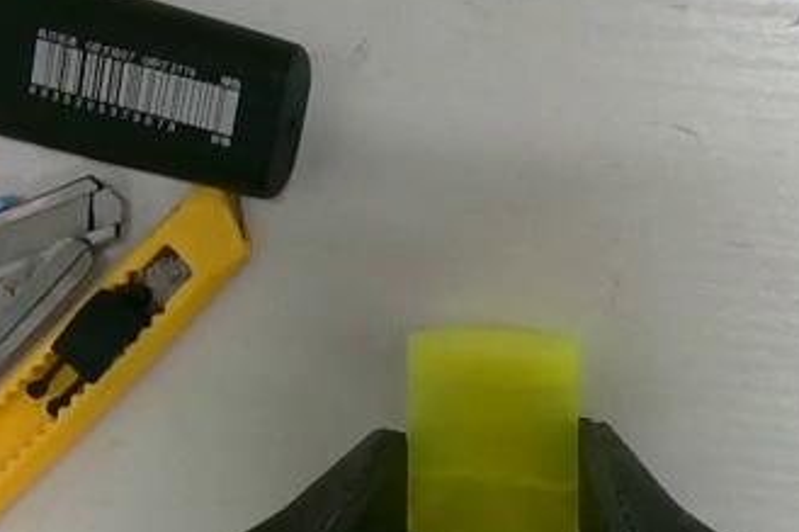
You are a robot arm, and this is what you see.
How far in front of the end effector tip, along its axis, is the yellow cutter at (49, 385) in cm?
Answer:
1.4 centimeters more.
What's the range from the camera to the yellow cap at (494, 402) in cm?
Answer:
Somewhere near 13.5 centimeters.
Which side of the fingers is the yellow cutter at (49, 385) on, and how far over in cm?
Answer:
About 7.5 centimeters left.
